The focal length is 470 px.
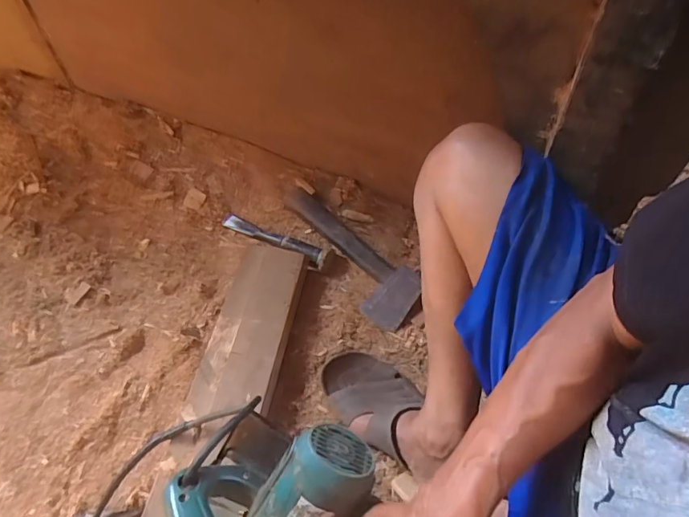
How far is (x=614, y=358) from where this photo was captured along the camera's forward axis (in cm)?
36.5

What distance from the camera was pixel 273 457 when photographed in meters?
0.551

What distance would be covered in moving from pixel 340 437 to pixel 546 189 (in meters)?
0.334

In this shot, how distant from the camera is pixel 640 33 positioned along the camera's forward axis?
1.405 ft

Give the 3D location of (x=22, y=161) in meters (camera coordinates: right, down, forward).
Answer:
(-0.669, -0.202, 1.004)

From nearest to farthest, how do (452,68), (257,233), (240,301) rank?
(452,68)
(240,301)
(257,233)

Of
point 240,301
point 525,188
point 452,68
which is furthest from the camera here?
point 240,301

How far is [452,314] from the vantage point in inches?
21.37

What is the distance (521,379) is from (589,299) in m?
0.092

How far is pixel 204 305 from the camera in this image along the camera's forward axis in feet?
2.615

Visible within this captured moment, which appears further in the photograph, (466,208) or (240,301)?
(240,301)

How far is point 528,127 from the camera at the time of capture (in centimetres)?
60.0

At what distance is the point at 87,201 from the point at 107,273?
0.194 m

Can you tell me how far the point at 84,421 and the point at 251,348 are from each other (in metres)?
0.256

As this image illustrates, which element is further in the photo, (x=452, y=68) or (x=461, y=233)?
(x=452, y=68)

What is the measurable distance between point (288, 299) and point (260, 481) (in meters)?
0.326

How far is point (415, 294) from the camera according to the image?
0.780 metres

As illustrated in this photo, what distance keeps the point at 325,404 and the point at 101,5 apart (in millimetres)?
802

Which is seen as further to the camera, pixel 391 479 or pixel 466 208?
pixel 391 479

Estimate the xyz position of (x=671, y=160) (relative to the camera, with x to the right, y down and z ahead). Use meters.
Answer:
(0.429, -0.128, 0.606)

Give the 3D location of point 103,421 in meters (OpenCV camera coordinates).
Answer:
(-0.346, 0.234, 0.690)

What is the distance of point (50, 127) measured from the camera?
1.078 meters

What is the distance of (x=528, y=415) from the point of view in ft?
1.209
